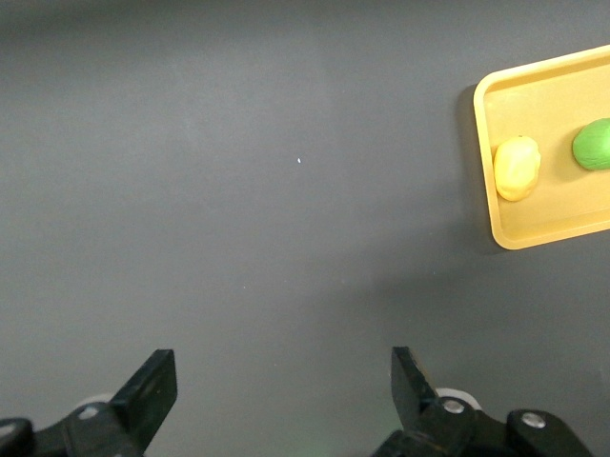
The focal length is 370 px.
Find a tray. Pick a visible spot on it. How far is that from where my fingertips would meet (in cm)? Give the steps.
Where the fingertips would meet: pixel (284, 372), depth ≈ 16.4 cm
Tray: pixel (545, 100), depth ≈ 54.6 cm
Ahead = object depth - fingertip depth = 54.6 - 16.4 = 38.2 cm
Right of the fingertips ≈ 36.5 cm
Down from the fingertips ≈ -26.0 cm
Total distance = sqrt(ahead^2 + right^2 + down^2) = sqrt(38.2^2 + 36.5^2 + (-26.0)^2) = 58.9 cm
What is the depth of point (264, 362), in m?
0.610
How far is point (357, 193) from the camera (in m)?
0.568
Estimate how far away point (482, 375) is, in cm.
61.7
